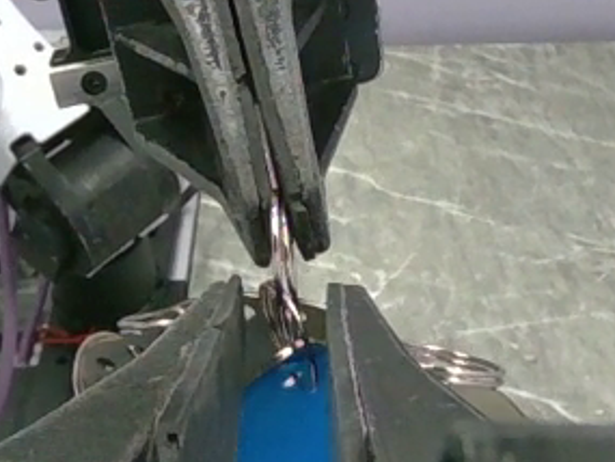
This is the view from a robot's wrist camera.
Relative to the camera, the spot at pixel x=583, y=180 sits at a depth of 66 centimetres.
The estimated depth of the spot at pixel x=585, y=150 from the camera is 68 centimetres.
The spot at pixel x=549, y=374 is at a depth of 55 centimetres.
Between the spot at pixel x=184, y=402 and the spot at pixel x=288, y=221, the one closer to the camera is the spot at pixel x=184, y=402.
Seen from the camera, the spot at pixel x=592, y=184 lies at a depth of 66 centimetres.
